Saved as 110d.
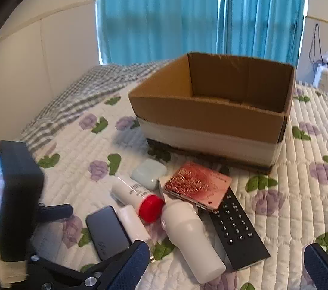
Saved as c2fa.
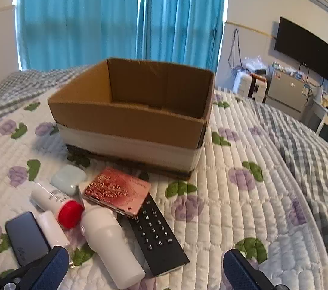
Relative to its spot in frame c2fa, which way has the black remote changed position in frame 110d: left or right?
right
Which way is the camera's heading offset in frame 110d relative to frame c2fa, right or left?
left
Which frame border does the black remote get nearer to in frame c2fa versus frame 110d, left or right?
left
